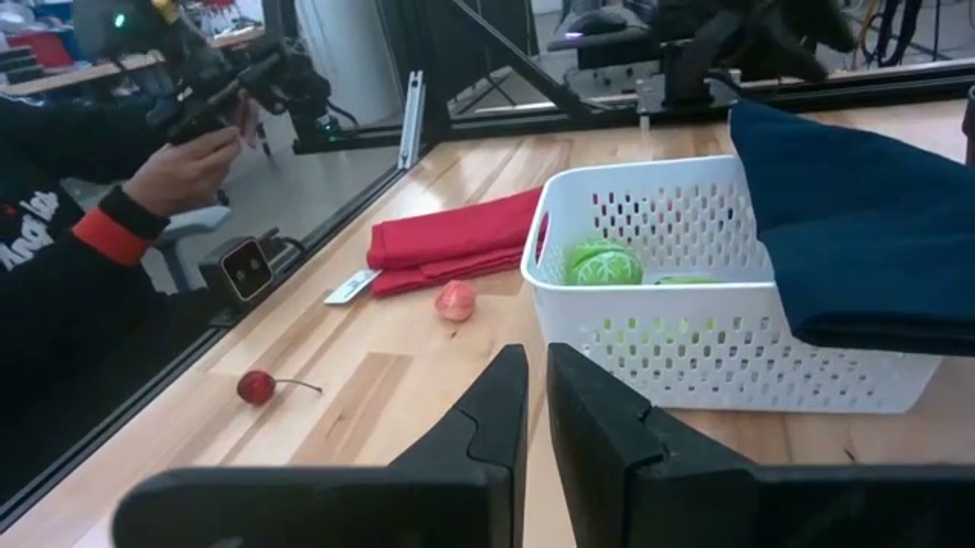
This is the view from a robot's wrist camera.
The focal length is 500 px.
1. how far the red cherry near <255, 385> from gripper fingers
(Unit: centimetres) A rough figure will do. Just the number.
27
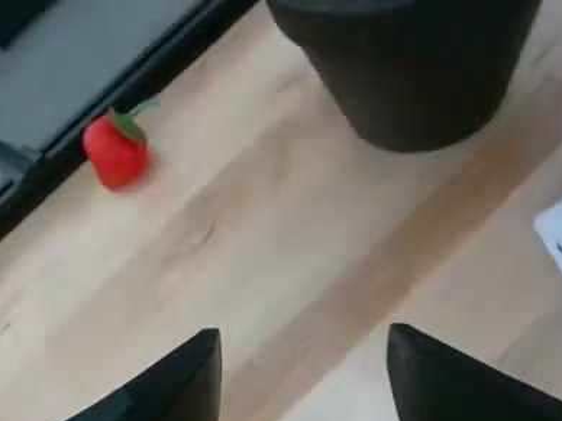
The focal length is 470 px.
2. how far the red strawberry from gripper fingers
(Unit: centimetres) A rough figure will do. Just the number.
21
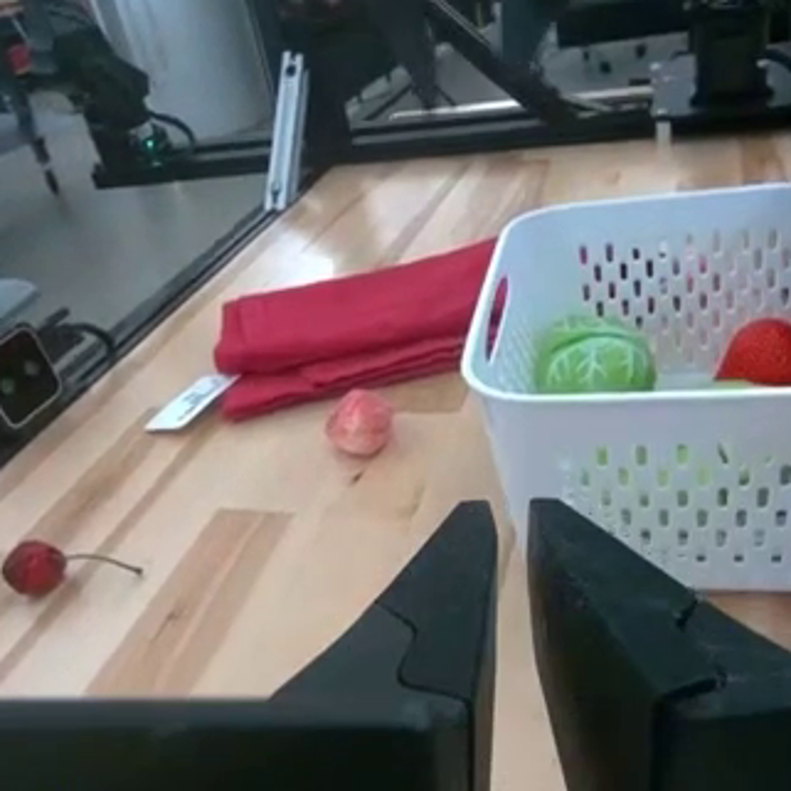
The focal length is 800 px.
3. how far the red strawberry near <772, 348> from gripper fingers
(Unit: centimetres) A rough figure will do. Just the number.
24
